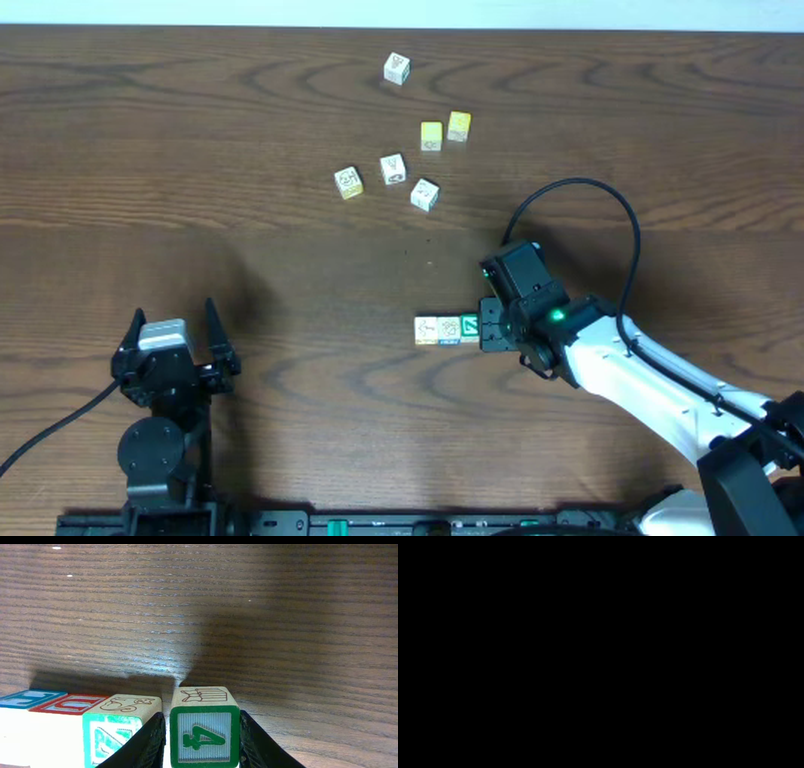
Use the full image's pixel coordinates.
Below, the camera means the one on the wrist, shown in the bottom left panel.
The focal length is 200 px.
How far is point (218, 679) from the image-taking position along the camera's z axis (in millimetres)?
115

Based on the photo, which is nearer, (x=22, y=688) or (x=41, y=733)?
(x=41, y=733)

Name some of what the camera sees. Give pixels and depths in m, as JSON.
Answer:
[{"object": "red-edged block", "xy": [65, 703], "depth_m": 0.109}, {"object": "blue-edged block", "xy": [28, 697], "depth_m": 0.115}]

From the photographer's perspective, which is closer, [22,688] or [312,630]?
[312,630]

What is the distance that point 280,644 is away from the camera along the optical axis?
10.9 cm

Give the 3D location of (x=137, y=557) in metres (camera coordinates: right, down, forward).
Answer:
(-0.034, -0.055, 0.114)

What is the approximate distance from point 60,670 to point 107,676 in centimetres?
3.2

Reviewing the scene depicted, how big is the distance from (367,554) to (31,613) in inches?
7.57

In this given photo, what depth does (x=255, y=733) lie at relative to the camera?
0.072m

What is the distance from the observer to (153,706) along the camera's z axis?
0.354 feet

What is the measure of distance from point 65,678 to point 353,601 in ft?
0.560

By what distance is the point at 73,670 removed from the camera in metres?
0.125

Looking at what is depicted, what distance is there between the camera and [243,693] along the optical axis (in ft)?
0.374

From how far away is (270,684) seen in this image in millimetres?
112

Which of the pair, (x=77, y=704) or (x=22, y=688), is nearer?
(x=77, y=704)

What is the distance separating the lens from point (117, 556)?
0.115 meters

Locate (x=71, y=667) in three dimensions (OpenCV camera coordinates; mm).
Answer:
(-79, 8, 125)

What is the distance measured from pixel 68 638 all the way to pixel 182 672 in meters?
0.074
